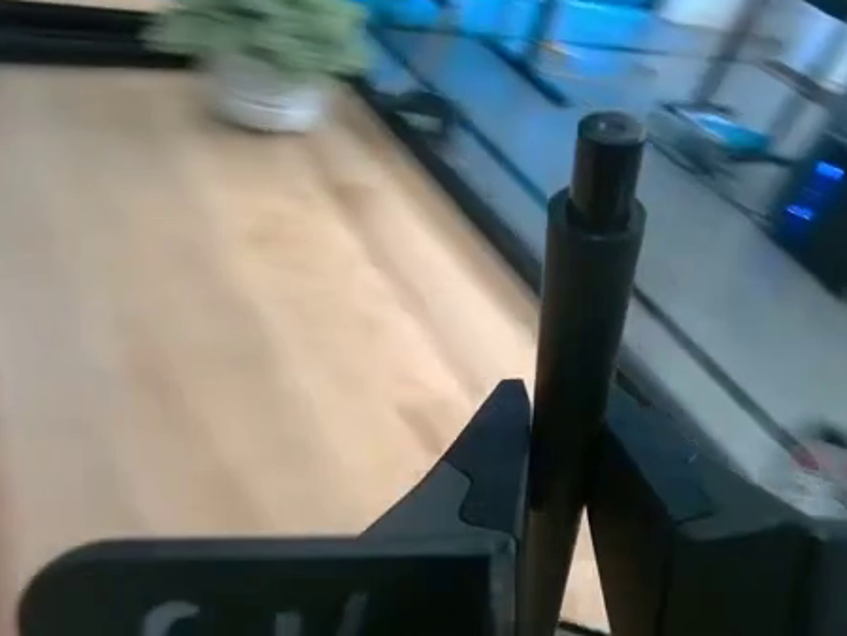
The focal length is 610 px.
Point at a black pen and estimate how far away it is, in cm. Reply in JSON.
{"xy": [580, 361], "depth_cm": 7.9}
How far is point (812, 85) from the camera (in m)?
2.95
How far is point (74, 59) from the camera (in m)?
0.49
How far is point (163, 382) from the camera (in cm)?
30.4
